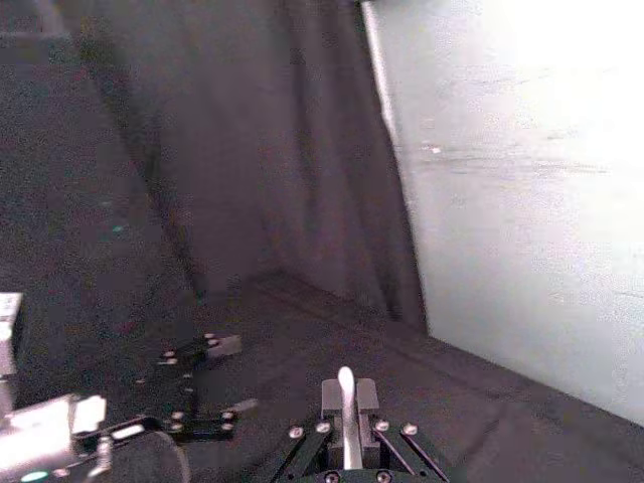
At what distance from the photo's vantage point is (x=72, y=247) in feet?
2.247

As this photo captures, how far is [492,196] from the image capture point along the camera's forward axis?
2.335 ft

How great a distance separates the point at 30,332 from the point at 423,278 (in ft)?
2.594

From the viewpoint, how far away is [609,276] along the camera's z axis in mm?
607

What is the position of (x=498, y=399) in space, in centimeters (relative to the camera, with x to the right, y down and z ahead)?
(18.4, 16.4, 40.8)

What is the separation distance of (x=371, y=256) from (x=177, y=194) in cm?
43.9

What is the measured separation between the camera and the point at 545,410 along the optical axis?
38.3 centimetres

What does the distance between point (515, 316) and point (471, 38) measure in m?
0.514

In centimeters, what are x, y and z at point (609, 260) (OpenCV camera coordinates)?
(43.8, 2.8, 59.8)

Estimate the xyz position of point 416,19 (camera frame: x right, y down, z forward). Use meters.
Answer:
(0.166, -0.390, 0.689)

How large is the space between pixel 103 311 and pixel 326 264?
1.514 feet

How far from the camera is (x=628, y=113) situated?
510 mm

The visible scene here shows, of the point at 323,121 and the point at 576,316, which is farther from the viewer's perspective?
the point at 323,121

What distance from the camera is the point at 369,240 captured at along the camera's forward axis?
2.954 ft

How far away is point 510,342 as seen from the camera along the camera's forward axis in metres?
0.807

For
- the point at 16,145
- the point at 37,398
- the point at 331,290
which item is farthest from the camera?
the point at 331,290

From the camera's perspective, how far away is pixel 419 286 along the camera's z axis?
0.926m

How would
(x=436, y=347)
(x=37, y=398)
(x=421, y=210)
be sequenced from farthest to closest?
(x=421, y=210)
(x=37, y=398)
(x=436, y=347)

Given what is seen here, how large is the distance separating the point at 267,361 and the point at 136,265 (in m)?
0.350

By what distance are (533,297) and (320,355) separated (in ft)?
1.417

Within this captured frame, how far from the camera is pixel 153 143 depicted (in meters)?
0.718

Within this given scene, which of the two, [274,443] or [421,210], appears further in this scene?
[421,210]
